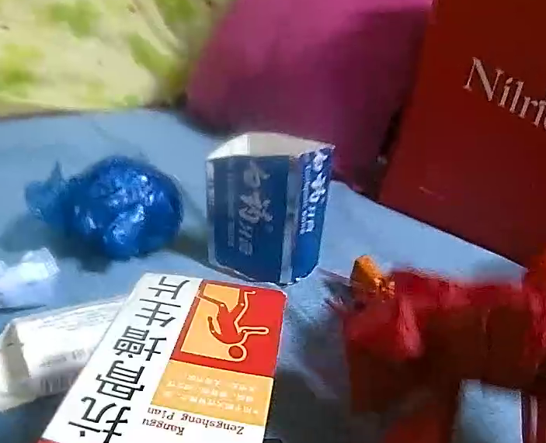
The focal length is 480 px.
Who is nearer to the camera, the blue crumpled bag at pixel x=120, y=204 or the pink pillow at pixel x=314, y=36? Tell me briefly.
Answer:
The blue crumpled bag is the nearer one.
camera to the white box at pixel x=42, y=354 longer than camera to point x=58, y=85?
Answer:
no
the depth at the blue toothpaste carton at pixel x=266, y=208? Tell me briefly.
Answer:
Around 28.3 centimetres.
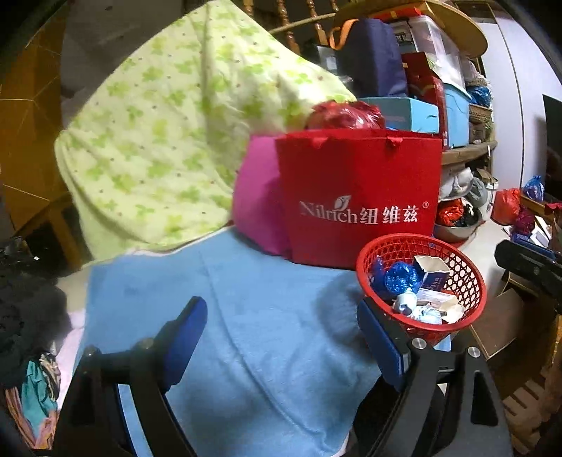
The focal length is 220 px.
Who is nearer to the camera, the green flowered quilt at pixel x=168, y=133 or the crumpled blue wrapper at pixel x=400, y=277? Tell me briefly.
Answer:
The crumpled blue wrapper is the nearer one.
camera to the pink bag at pixel x=256, y=204 longer than camera to point x=217, y=169?
Answer:
no
the depth at the red Nilrich paper bag at pixel x=358, y=204? Tell me briefly.
Answer:
Around 38.2 centimetres.
